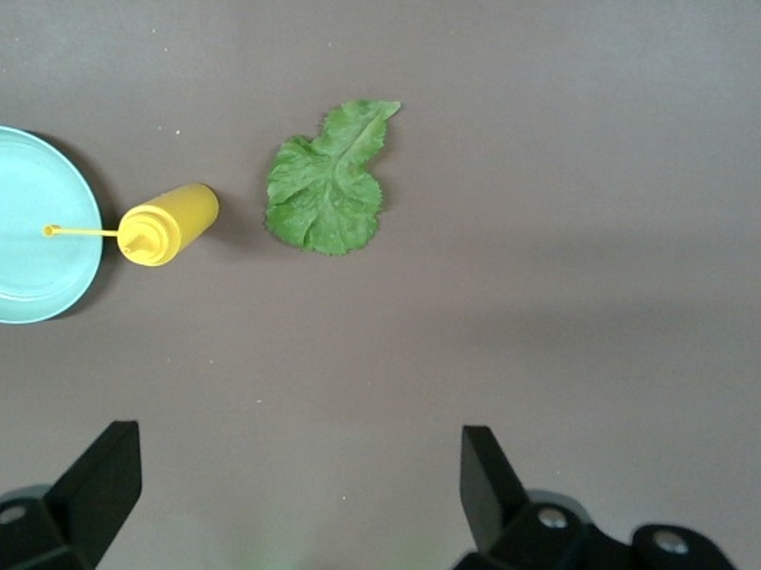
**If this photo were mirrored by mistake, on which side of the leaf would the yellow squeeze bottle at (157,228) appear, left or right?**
right

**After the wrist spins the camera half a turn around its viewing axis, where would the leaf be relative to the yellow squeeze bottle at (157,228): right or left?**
left

